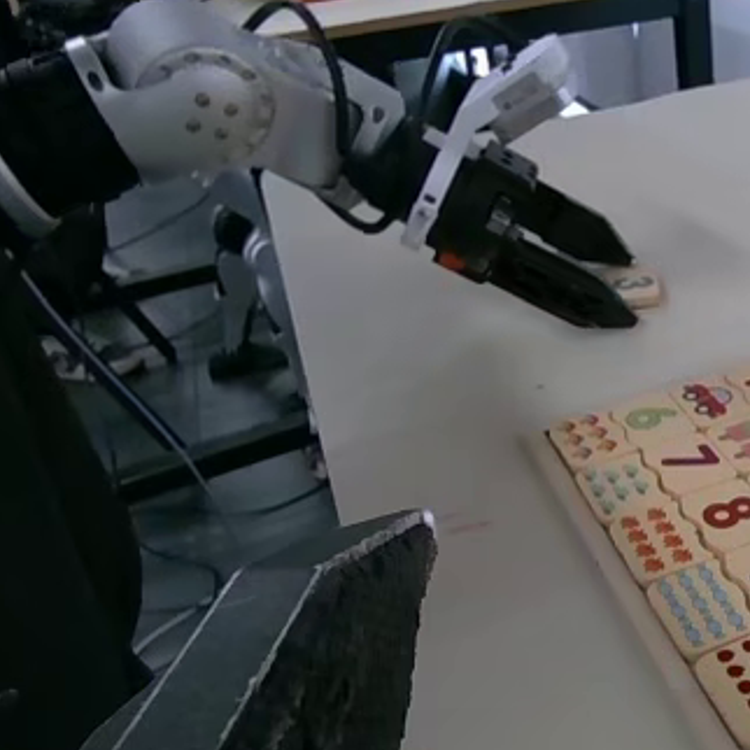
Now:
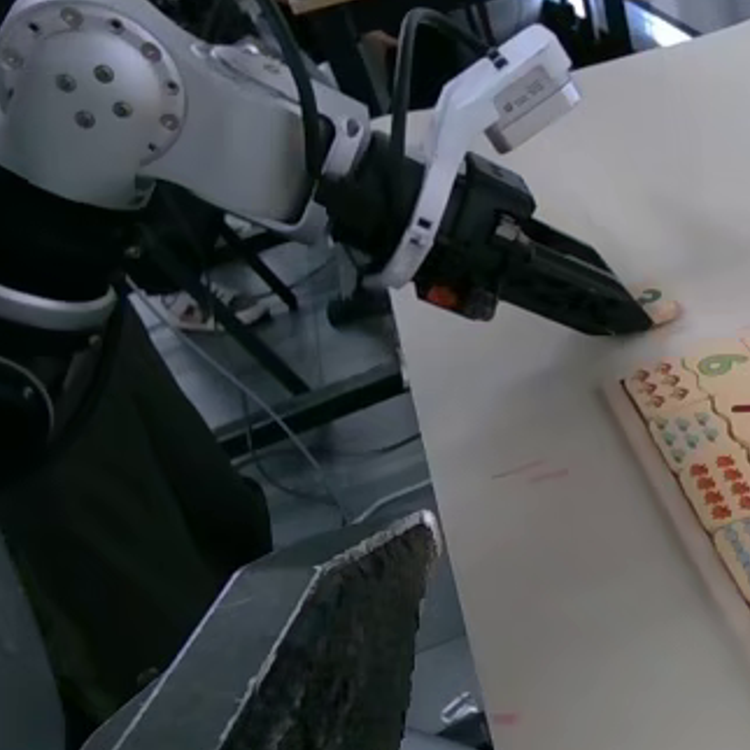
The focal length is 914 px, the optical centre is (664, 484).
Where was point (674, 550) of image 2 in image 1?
[605, 604]
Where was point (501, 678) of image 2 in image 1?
[425, 742]
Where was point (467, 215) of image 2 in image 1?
moved
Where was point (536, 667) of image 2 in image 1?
[459, 726]
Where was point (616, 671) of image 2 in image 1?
[546, 730]
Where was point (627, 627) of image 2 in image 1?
[557, 683]
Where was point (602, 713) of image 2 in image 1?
out of view
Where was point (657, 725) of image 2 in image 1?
out of view
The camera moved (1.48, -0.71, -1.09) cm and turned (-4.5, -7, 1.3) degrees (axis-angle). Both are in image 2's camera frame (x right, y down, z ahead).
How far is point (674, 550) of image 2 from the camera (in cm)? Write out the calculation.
In image 1: (605, 604)
Lens distortion: small
With the camera's turn undone = (605, 604) rotated by (4.5, 7, -1.3) degrees = (719, 532)
Shift in x = 719 − 674 = 45 px
Pixels from centre = 719 − 664 = 55 px
Depth = (focal length × move right − pixels from centre × move ahead) / shift = (914 × 1.48 − 55 × (-1.09)) / 45 = (1352.72 − (-59.95)) / 45 = 1412.67 / 45 = 31.4 cm
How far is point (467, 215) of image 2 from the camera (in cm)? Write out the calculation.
In image 1: it moved, so can't triangulate
Depth by eye ≈ 37.9 cm
